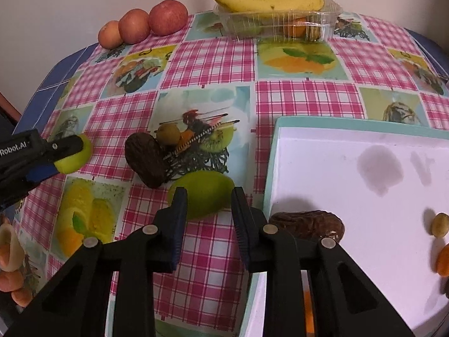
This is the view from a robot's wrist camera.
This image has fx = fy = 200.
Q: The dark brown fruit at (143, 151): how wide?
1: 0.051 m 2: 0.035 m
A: 2
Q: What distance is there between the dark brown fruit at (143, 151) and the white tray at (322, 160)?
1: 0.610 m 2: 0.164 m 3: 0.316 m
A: 2
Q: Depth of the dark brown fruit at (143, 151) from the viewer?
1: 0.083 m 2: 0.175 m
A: 2
